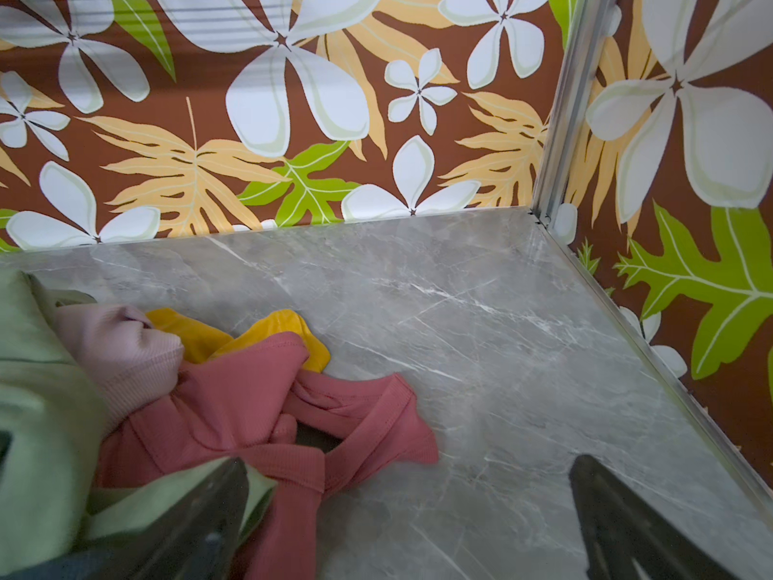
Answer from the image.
The red cloth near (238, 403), left of the hand or right of it?
Left

Measured only along the gripper's pointing direction, how far away from the fingertips is the red cloth?
0.091 metres

